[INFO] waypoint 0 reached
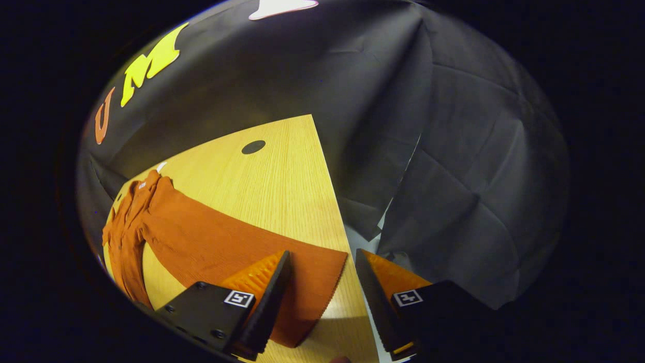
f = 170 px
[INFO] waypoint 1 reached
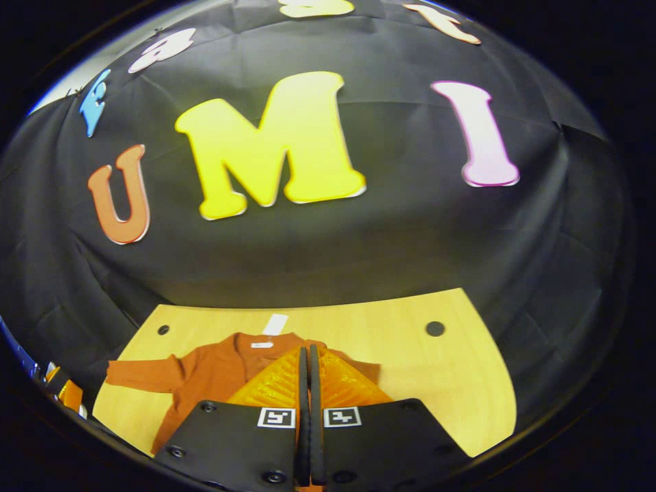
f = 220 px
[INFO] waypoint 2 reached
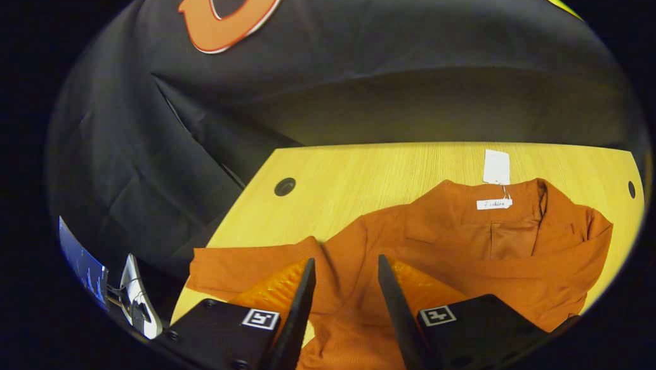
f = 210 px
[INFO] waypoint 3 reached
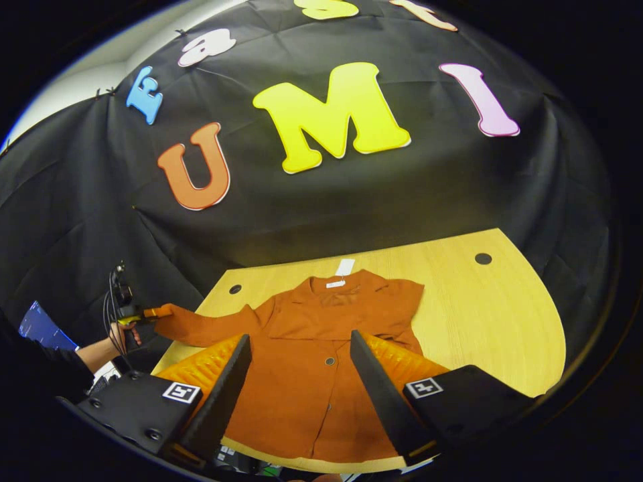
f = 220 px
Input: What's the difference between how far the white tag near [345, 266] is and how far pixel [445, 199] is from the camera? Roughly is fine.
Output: 134mm
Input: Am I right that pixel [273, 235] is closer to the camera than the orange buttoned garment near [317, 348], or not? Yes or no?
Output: no
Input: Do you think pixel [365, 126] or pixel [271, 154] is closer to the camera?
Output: pixel [365, 126]
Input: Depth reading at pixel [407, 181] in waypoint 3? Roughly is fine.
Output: 549mm
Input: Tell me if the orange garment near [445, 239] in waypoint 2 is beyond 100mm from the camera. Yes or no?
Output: yes
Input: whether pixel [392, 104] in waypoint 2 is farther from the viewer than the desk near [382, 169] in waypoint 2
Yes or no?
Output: no
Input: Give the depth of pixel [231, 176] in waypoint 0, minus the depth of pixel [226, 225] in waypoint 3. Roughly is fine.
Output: -455mm
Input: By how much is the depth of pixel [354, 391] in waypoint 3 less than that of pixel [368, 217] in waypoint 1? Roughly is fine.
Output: 148mm
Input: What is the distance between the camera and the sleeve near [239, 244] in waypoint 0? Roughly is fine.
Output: 150mm
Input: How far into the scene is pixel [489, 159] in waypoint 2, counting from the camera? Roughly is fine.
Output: 270mm
